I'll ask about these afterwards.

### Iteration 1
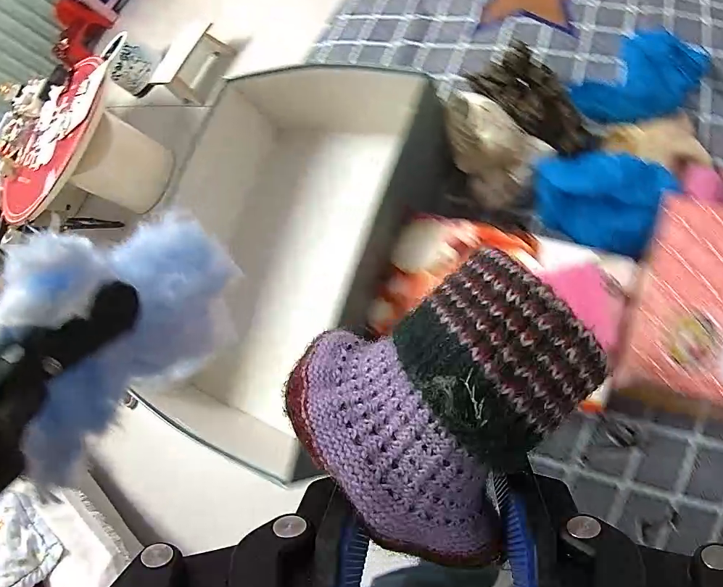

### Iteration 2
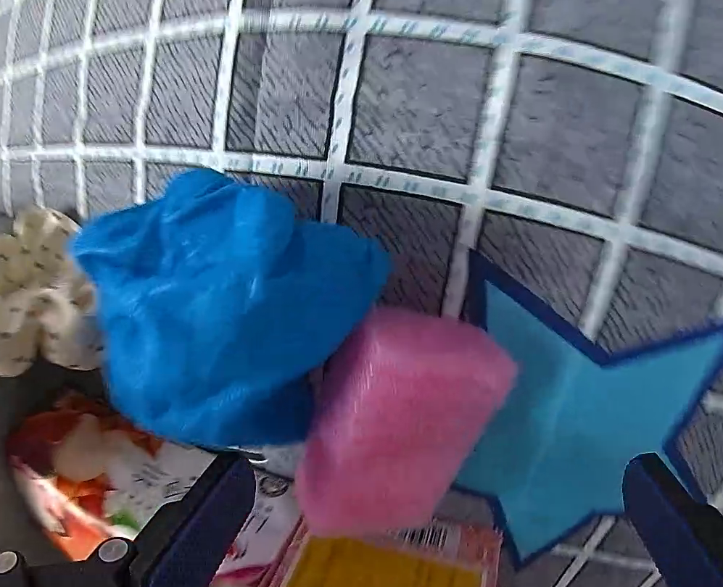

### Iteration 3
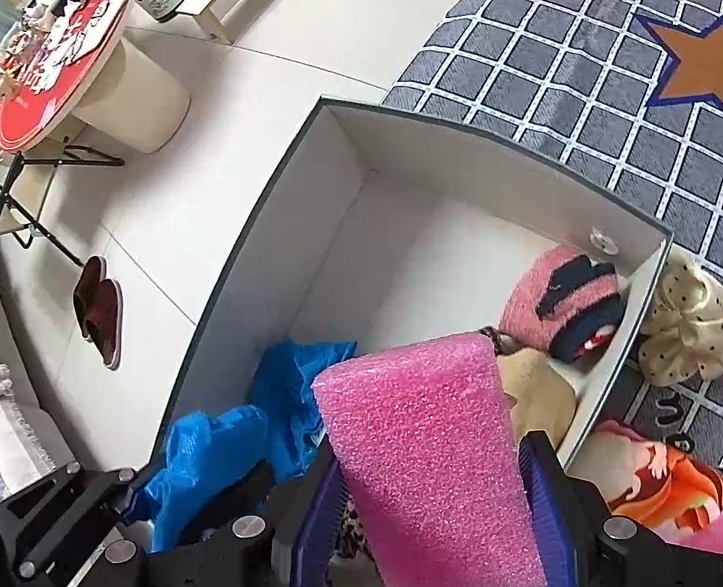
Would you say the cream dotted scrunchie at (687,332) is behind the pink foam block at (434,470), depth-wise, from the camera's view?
Yes
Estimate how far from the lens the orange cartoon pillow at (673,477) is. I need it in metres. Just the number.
0.166
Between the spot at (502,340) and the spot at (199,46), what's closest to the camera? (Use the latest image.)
spot at (502,340)
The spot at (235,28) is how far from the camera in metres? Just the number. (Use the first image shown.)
1.595
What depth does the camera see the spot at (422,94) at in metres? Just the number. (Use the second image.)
0.100
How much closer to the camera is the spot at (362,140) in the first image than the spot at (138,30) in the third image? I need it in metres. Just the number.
1.257
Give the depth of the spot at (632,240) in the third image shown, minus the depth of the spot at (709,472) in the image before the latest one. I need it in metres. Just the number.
0.092
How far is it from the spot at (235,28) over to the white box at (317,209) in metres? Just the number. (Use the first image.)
1.666
